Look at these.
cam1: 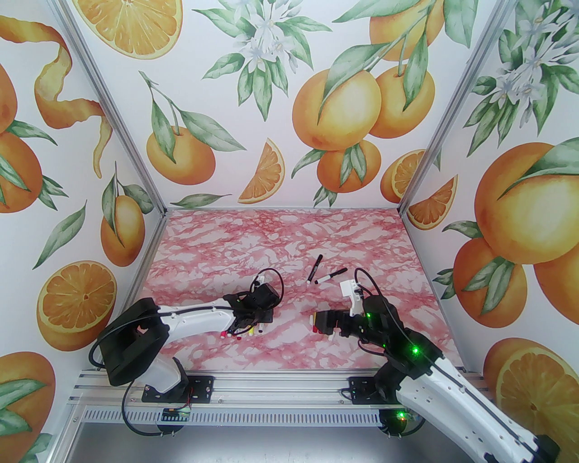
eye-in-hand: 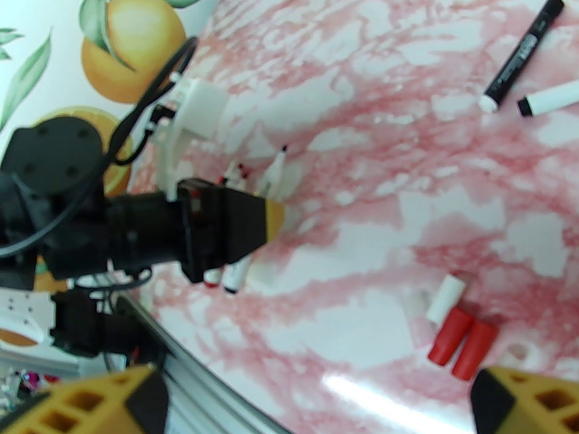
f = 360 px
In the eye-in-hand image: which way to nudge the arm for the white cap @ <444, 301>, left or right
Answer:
Right.
